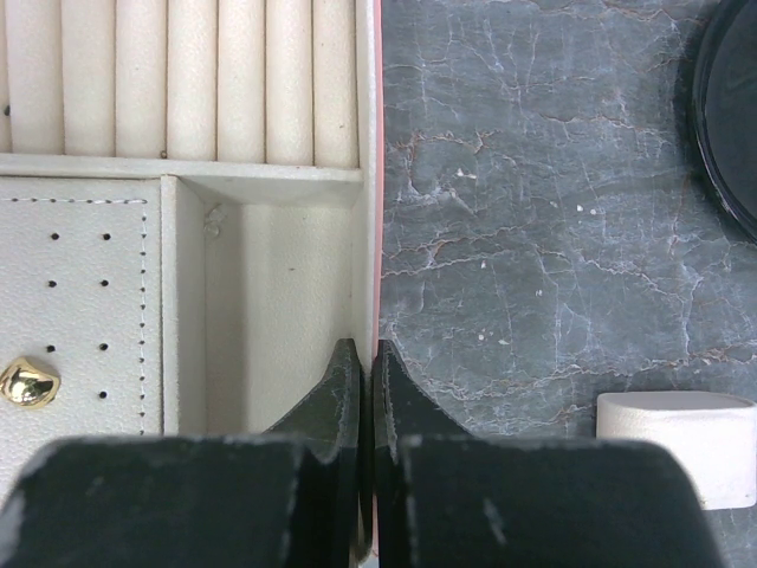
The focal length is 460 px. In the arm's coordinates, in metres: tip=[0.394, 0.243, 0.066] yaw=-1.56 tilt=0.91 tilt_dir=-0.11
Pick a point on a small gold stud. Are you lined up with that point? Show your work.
Small gold stud: at (30, 387)
Spot straight below the gripper: (354, 336)
Gap right in the picture: about -0.086 m
Gap up in the picture: about -0.004 m
Picture right, in the arm's axes = (cos(yaw), sin(yaw)) = (cos(-1.56), sin(-1.56)) = (0.011, -1.000)
Picture up, in the arm's axes = (-sin(yaw), cos(yaw)) = (1.000, 0.011)
Move = gap right * picture right + gap up * picture up = -0.086 * (0.011, -1.000) + (-0.004) * (1.000, 0.011) = (-0.005, 0.086) m
New position = tip + move = (0.394, 0.243) + (-0.005, 0.086) = (0.389, 0.329) m
Length of the move = sqrt((-0.005)^2 + 0.086^2) = 0.086 m
Lined up (within 0.02 m)? 0.086 >= 0.02, so no
